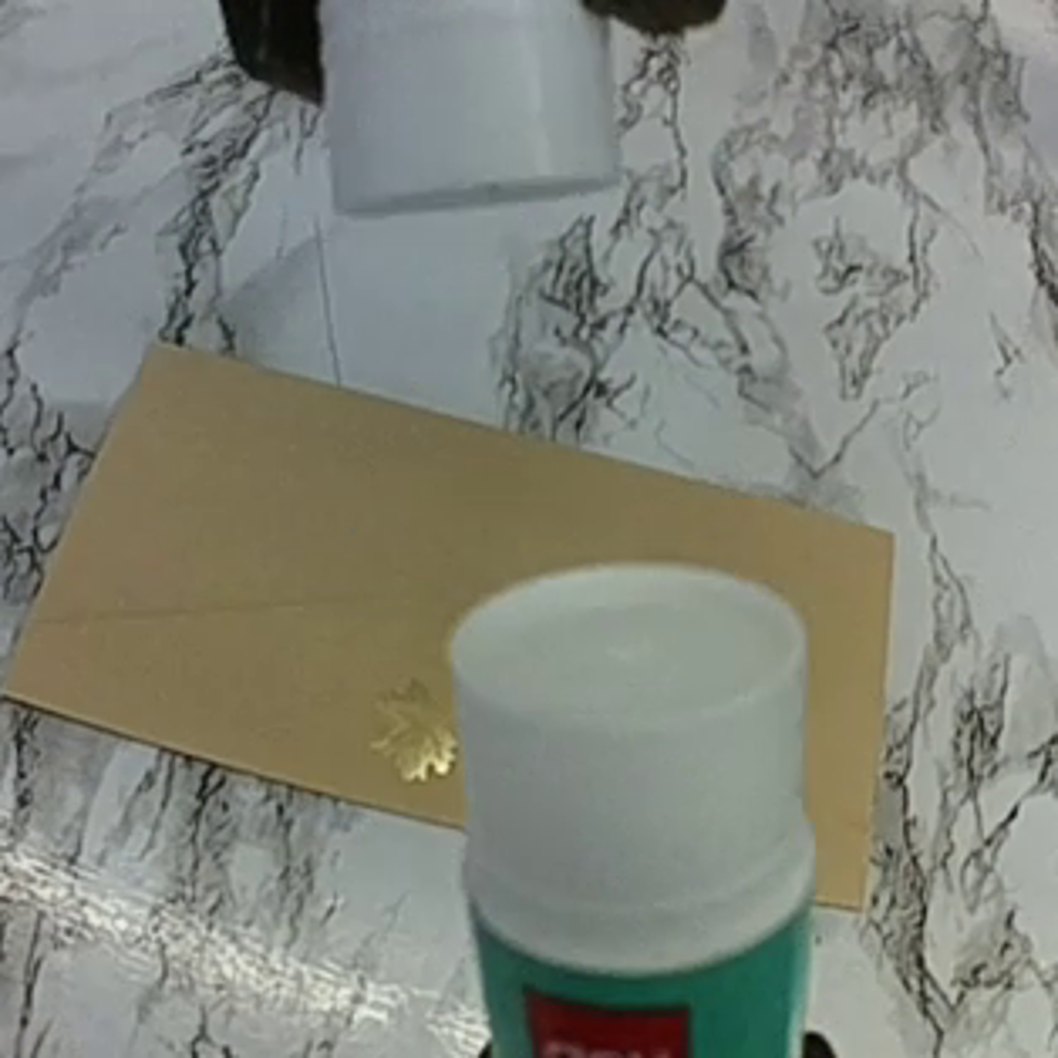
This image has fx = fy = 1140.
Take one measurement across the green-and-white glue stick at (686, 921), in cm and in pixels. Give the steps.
Actual span ≈ 1.7 cm
Opposite edges: (472, 929), (812, 917)
Span in pixels = sqrt((812 - 472)^2 + (929 - 917)^2) = 340 px
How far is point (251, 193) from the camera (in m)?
0.334
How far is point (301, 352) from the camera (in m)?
0.311
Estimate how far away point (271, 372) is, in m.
0.305
